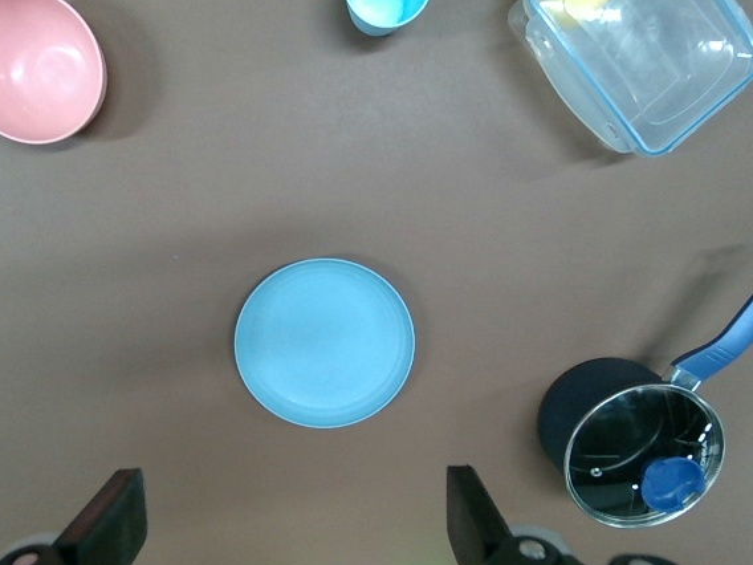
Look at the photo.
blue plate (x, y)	(322,344)
